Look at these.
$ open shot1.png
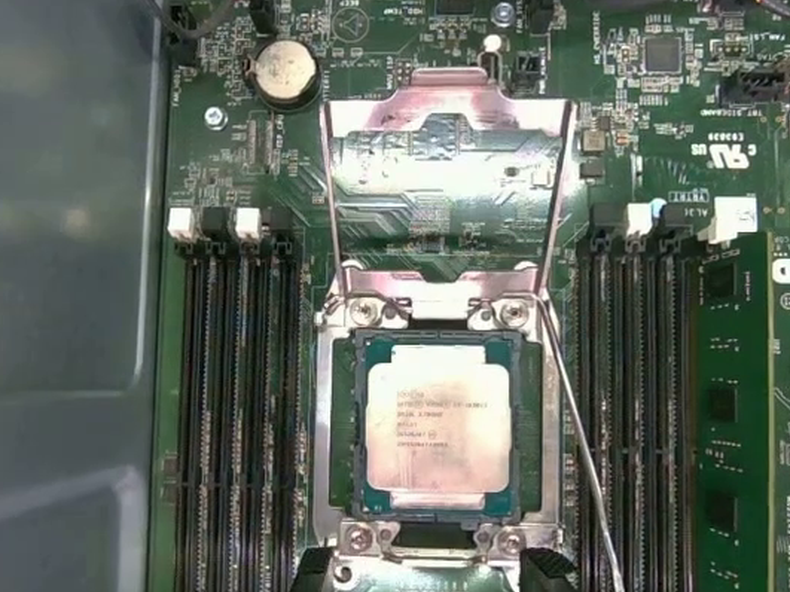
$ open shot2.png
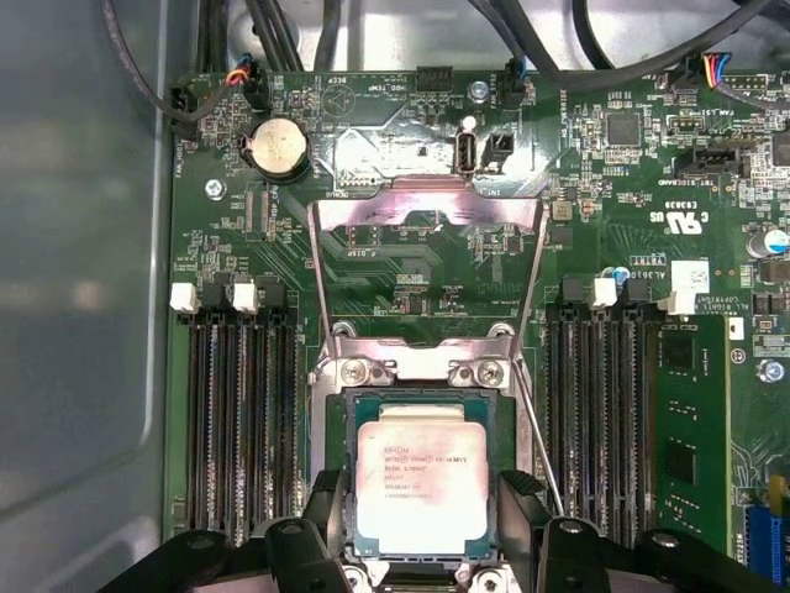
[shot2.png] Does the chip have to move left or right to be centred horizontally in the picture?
left

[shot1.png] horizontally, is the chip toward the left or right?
right

